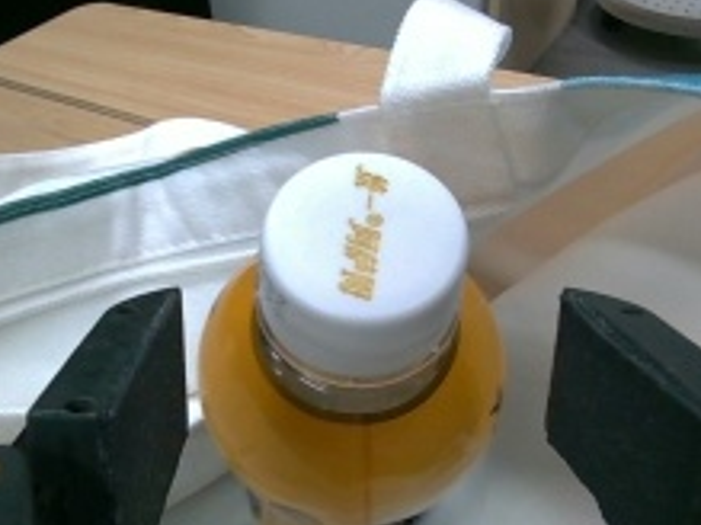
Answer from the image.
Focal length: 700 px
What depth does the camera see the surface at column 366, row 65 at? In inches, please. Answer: 20.2 in
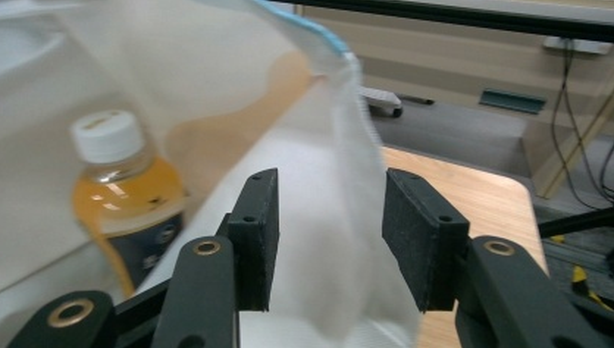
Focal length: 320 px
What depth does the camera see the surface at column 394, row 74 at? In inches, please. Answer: 53.7 in
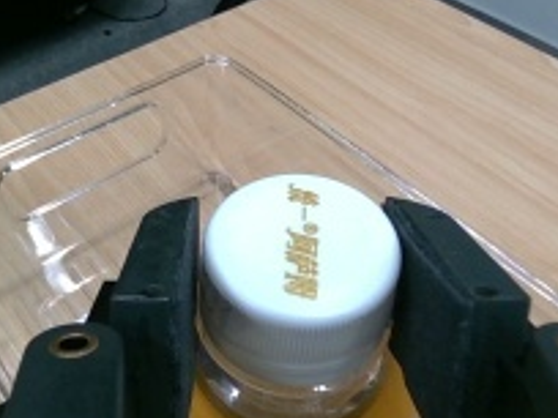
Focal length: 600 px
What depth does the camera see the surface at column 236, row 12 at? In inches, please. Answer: 18.2 in
